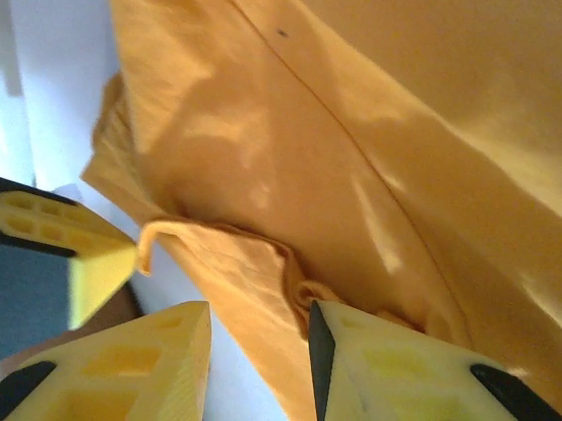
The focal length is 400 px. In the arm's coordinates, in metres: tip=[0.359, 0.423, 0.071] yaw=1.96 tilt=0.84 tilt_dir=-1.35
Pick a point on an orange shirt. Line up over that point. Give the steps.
Orange shirt: at (239, 258)
Where the gripper would land: (371, 253)
Error right in the image ~ -0.048 m
Error up in the image ~ -0.017 m
Image right, in the arm's axes = (cos(yaw), sin(yaw)) = (cos(1.96), sin(1.96)) = (-0.379, 0.925)
Image up, in the arm's axes = (-sin(yaw), cos(yaw)) = (-0.925, -0.379)
Move = error right * image right + error up * image up = -0.048 * (-0.379, 0.925) + (-0.017) * (-0.925, -0.379) = (0.034, -0.038) m
Target = tip + move = (0.359, 0.423) + (0.034, -0.038) = (0.393, 0.385) m
Distance to move = sqrt(0.034**2 + (-0.038)**2) = 0.051 m
Already lined up (within 0.02 m)? 0.051 >= 0.02, so no
